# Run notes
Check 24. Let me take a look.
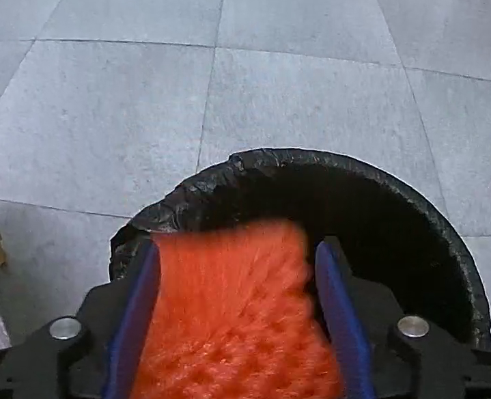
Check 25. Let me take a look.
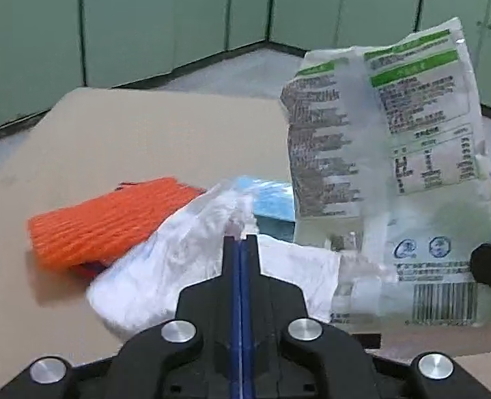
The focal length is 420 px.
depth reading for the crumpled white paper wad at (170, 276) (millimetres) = 152
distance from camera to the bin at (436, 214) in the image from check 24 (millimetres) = 388
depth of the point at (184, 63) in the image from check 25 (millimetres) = 1986
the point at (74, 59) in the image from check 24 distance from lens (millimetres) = 902
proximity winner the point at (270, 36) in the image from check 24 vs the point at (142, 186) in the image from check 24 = point at (142, 186) in the image from check 24
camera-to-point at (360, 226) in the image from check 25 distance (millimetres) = 203
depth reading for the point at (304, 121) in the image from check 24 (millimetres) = 845
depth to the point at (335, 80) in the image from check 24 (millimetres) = 922
